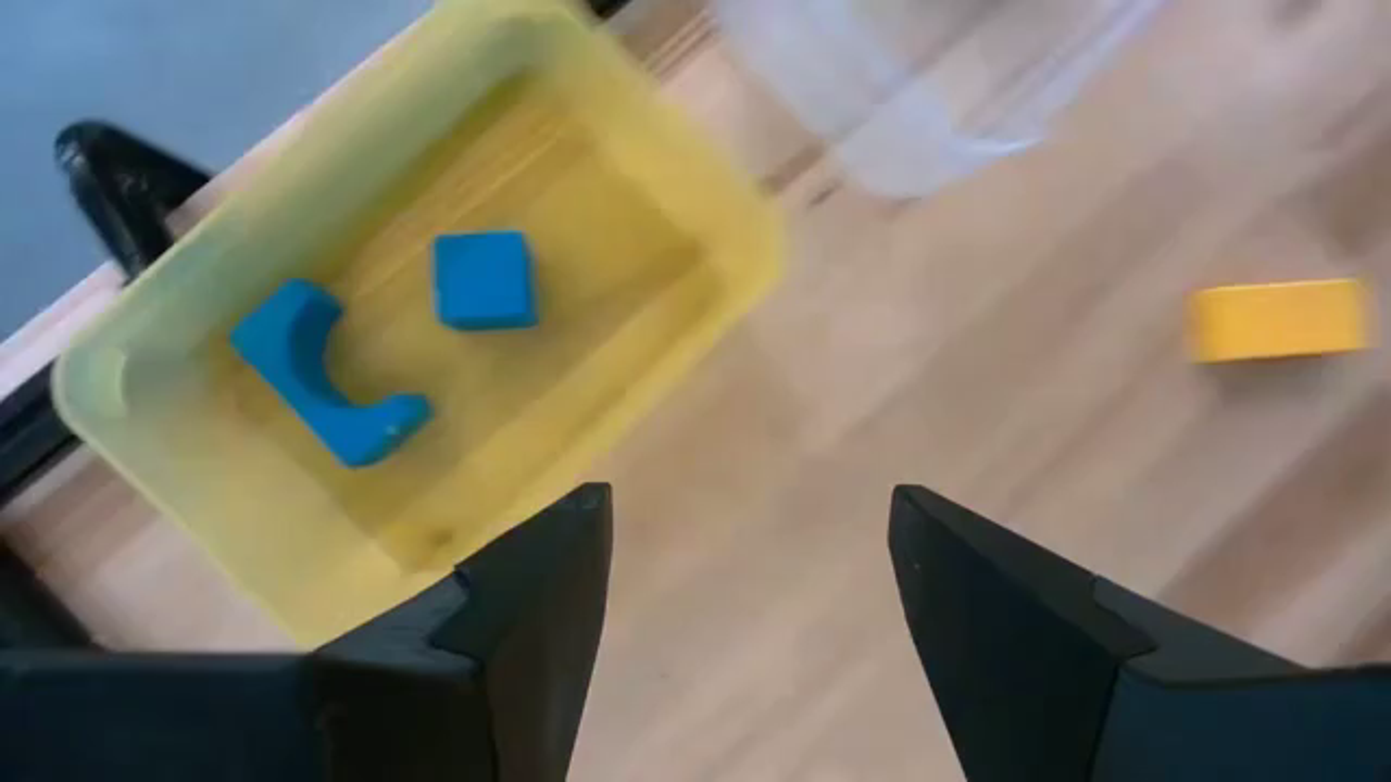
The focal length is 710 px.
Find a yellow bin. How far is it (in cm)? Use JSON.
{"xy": [500, 129], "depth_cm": 26.5}
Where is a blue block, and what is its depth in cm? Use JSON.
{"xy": [485, 296], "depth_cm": 23.4}
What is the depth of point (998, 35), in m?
0.28
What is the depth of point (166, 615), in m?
0.26
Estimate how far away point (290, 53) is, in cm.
27.0
